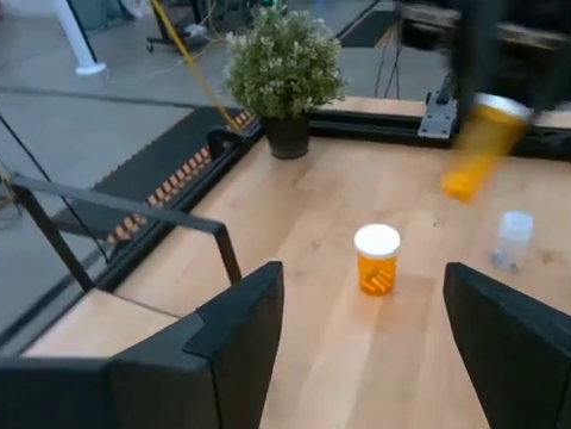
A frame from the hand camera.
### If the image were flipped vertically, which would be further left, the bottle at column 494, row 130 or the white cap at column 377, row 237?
the white cap

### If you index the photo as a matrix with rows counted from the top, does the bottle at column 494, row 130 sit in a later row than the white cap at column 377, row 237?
no

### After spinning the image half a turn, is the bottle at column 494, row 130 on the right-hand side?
no

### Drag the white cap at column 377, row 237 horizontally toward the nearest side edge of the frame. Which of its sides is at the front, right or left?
right

